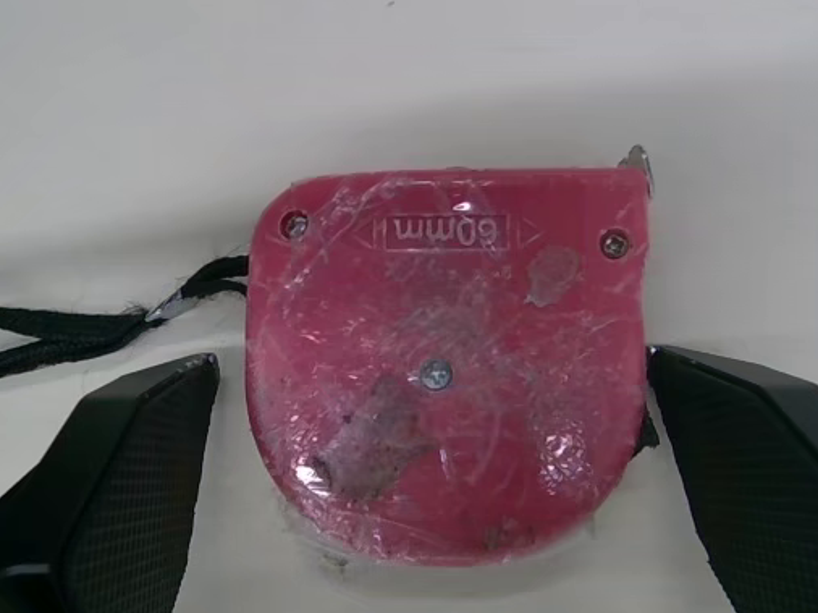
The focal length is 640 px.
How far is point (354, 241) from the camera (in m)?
0.09
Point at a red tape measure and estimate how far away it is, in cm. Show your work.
Position in the image: (451, 356)
Edge pixels: (246, 367), (645, 367)
Apparent size = 645 - 246 = 399 px
Real size ~ 5.6 cm
Depth = focal length * real size / apparent size = 640 * 5.6 / 399 = 9.0 cm
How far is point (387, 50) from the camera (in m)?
0.12
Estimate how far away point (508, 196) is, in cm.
8.8
